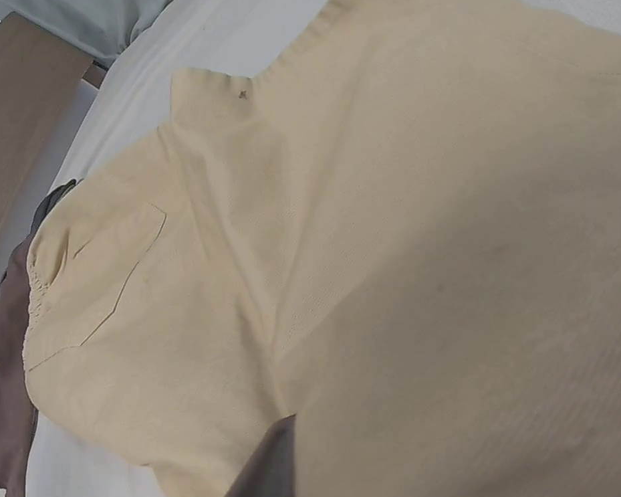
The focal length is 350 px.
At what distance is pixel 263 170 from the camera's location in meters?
0.165

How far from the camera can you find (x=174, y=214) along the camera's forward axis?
22.5 centimetres

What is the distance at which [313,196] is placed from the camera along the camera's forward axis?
138 millimetres

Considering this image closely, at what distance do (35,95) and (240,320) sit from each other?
127.8 cm

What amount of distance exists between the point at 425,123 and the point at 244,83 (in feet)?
0.493

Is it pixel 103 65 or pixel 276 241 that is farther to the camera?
pixel 103 65

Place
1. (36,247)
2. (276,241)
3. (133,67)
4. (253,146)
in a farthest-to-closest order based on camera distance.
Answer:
(133,67)
(36,247)
(253,146)
(276,241)

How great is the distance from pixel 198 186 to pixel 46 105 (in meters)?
1.188

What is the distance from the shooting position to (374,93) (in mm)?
129

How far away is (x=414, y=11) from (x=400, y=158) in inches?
4.06

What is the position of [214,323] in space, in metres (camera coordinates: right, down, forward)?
(-0.041, 0.032, 0.143)

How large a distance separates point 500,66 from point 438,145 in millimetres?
39

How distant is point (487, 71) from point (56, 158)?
1233 mm

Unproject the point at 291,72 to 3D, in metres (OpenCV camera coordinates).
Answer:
(-0.012, -0.108, 0.199)

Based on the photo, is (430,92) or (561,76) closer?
(561,76)

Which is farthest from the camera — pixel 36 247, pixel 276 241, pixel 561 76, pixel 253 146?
pixel 36 247

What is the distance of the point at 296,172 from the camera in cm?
16.3

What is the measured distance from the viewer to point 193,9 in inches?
23.38

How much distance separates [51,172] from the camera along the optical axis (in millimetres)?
914

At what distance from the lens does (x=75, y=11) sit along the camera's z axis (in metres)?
0.926

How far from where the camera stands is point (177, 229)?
0.208 meters

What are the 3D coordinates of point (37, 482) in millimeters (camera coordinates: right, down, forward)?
(-301, 262, 275)

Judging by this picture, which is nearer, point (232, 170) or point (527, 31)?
point (527, 31)
